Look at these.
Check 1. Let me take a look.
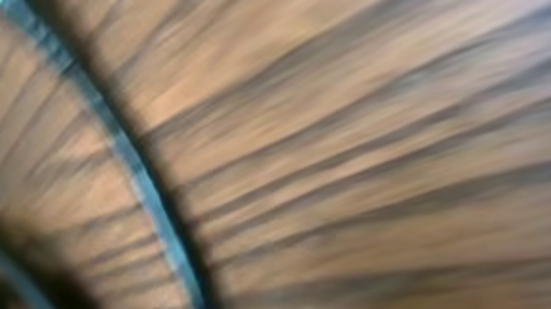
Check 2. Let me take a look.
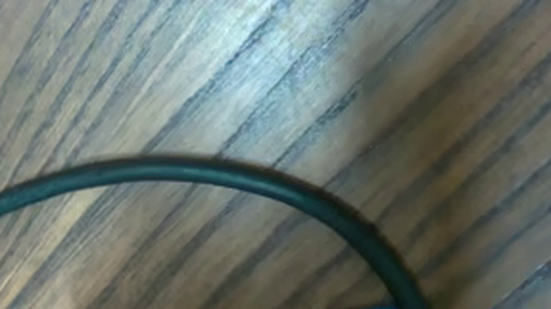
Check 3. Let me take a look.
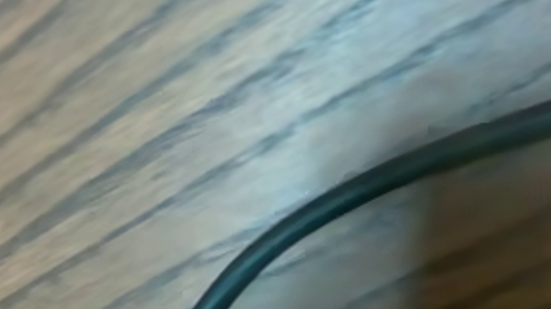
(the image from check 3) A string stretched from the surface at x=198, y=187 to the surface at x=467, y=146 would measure 40 mm.
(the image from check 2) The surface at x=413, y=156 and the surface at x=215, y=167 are 32 mm apart.
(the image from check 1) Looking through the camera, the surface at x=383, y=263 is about 82 mm away.
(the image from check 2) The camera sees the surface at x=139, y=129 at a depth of 108 mm.
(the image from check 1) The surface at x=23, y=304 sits 155 mm from the camera.
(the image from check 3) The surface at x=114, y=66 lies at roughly 103 mm from the camera.
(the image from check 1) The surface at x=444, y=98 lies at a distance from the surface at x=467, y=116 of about 3 mm.
